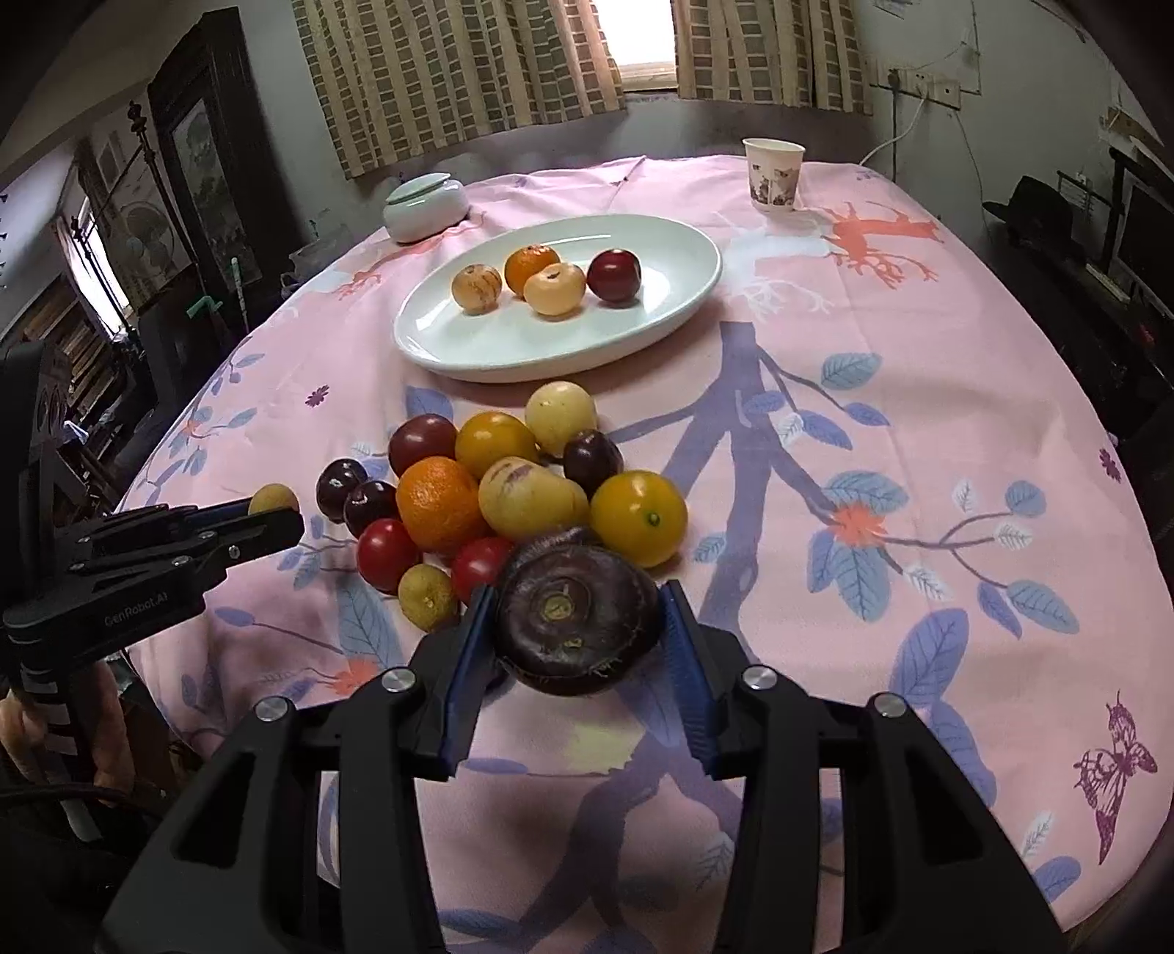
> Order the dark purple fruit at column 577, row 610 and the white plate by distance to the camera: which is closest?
dark purple fruit
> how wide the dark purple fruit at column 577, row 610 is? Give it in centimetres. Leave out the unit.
4
